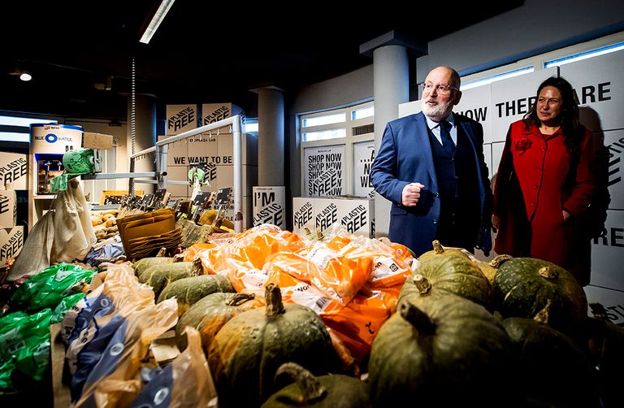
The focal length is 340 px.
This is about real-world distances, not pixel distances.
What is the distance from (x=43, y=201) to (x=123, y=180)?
5.12 m

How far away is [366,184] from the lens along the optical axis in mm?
5945

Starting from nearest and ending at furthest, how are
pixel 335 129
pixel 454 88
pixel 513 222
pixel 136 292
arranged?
pixel 136 292 → pixel 454 88 → pixel 513 222 → pixel 335 129

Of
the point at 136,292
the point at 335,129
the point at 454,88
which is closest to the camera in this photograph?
the point at 136,292

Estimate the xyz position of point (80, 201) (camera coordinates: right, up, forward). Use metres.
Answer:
(-1.90, 0.02, 2.75)

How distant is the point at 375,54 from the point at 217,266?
4.30 meters

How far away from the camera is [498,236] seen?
106 inches

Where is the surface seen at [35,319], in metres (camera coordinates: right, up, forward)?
(-1.21, -0.50, 1.46)

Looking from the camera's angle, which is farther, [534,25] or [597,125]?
[534,25]

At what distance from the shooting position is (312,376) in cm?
57

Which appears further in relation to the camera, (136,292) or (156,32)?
(156,32)

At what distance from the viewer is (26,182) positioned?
4.61m

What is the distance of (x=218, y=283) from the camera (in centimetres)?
119

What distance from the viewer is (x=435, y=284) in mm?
874

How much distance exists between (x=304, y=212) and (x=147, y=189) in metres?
4.09

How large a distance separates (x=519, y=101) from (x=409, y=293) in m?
2.70

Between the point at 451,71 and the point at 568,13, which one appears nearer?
the point at 451,71

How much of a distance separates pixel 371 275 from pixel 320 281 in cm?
17

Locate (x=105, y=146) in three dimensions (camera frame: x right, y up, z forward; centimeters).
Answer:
(-181, 50, 293)

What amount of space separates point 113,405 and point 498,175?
2835 millimetres

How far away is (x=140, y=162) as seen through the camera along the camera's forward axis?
749 cm

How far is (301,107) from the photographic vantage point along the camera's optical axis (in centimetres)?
688

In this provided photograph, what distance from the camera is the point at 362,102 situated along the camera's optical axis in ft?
19.4
